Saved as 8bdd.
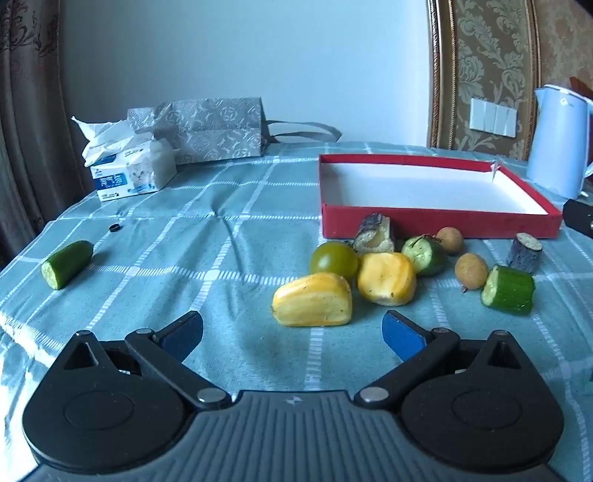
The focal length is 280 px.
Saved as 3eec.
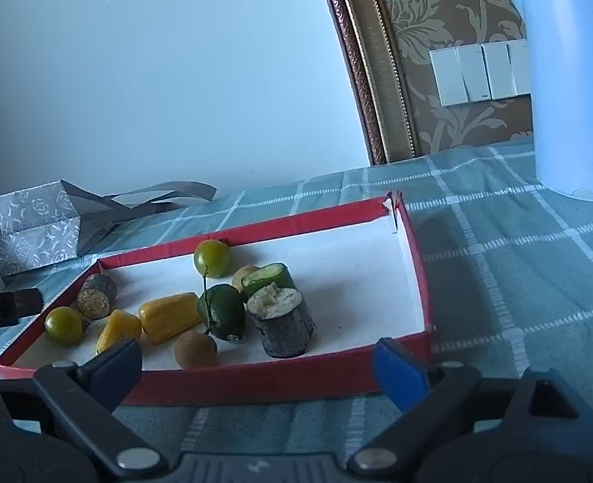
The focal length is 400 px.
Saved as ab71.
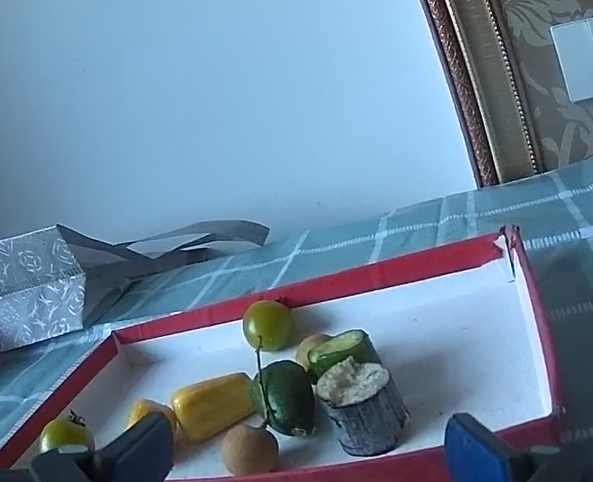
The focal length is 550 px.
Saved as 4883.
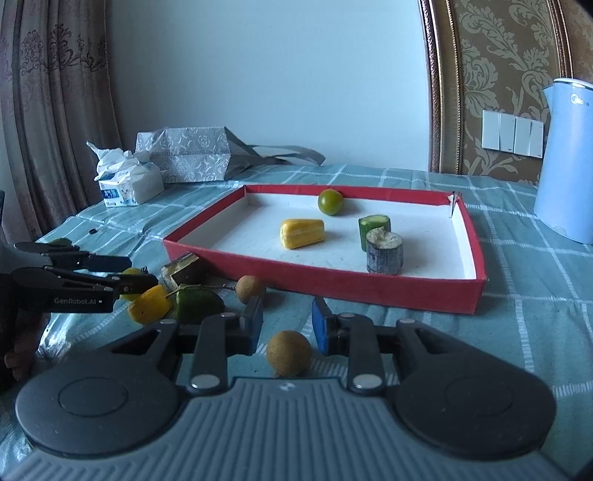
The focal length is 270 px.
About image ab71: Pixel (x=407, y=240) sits 499 mm from the camera.
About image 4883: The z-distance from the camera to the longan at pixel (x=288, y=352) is 156 mm.
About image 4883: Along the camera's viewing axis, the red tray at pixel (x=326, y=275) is 212 mm out.
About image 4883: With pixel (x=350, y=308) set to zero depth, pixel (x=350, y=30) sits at 339 mm.
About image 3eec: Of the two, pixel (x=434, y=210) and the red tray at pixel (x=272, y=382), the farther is pixel (x=434, y=210).
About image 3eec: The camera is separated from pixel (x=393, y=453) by 59 mm.
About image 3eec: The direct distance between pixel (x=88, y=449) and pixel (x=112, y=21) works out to 830 mm.
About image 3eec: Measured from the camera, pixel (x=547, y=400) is 72 mm away.
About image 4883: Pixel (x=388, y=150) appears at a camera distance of 667 mm.
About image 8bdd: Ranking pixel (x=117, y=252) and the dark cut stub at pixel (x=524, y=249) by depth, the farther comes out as pixel (x=117, y=252).
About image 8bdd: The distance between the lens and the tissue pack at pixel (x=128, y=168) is 373 mm.
